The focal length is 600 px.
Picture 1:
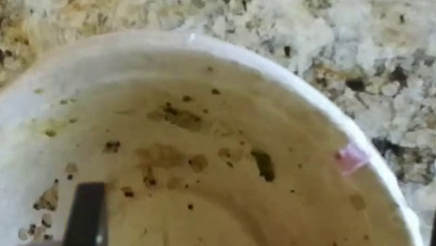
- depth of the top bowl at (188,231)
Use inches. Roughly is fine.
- 10 inches
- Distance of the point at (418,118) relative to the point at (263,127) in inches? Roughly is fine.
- 3 inches
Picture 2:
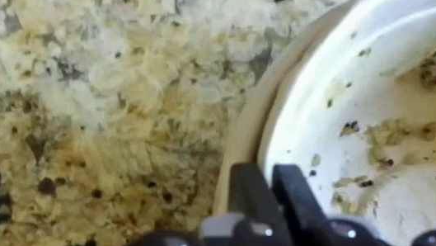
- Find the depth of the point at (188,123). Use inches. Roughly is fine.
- 10 inches
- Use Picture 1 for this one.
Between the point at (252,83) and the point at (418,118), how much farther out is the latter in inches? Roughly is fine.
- 2 inches
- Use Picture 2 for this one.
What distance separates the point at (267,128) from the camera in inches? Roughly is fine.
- 7 inches
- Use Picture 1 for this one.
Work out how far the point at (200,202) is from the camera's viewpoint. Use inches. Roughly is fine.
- 10 inches
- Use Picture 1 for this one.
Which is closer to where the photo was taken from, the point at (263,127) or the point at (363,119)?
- the point at (263,127)
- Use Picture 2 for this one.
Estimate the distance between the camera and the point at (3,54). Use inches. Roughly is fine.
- 10 inches
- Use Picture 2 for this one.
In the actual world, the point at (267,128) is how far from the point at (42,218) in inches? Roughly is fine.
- 5 inches
